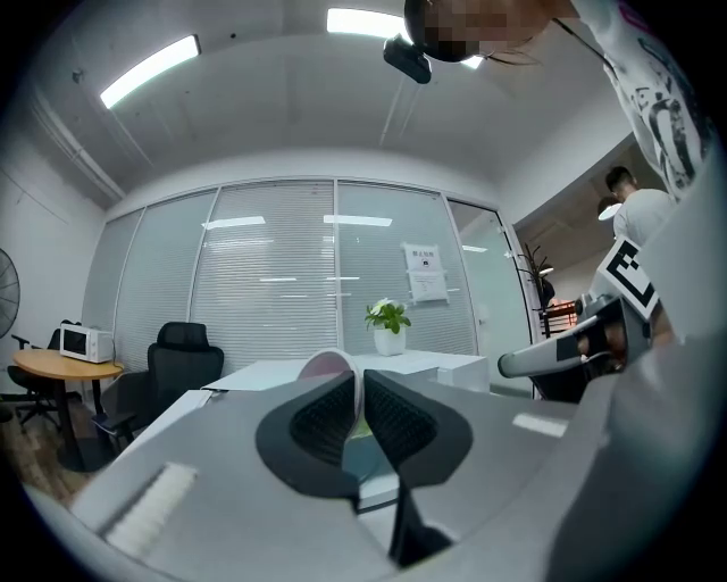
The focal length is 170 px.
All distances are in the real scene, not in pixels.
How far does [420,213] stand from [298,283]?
1.284 meters

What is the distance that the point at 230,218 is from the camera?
3.732ft

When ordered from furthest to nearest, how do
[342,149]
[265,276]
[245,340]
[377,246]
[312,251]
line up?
[342,149], [377,246], [312,251], [265,276], [245,340]

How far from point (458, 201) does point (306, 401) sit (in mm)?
2320

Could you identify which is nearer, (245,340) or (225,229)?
(245,340)

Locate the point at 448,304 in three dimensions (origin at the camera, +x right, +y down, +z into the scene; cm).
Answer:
(71.4, 12.8, 130.9)

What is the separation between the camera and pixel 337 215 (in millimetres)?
1324

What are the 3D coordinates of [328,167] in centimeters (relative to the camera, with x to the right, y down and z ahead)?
(-31.3, -117.9, 145.0)

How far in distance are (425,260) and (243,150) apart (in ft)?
7.262

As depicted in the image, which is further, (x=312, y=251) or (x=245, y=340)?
(x=312, y=251)

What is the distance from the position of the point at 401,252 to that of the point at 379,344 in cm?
105.5

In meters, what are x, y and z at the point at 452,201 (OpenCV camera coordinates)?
(1.077, -1.022, 1.745)

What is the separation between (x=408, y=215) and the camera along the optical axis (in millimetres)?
1477

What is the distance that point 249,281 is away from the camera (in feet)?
3.445

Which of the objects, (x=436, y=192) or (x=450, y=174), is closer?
(x=436, y=192)

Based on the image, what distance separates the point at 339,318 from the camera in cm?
110.4

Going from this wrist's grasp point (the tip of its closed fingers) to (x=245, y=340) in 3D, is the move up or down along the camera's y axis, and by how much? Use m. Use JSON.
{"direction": "down", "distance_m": 0.278}

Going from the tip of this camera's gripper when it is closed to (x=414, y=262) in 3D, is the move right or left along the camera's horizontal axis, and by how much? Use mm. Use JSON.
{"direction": "right", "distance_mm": 421}

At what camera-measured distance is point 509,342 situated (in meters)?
1.447

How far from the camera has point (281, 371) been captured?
0.302 metres

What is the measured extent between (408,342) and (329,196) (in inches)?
53.26

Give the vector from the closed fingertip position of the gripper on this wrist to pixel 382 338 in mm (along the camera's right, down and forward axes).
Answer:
(45, 71, 306)

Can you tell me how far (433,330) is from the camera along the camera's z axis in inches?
48.12

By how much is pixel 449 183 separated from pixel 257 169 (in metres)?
2.128

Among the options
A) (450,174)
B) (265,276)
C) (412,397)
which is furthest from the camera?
(450,174)

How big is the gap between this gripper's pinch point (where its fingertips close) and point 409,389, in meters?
0.035

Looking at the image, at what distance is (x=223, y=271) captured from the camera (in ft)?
3.368
